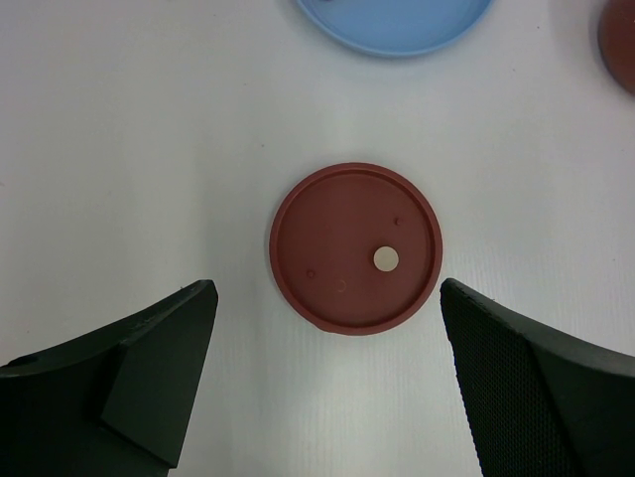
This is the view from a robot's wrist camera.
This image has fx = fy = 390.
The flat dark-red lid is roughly 5.7 in across.
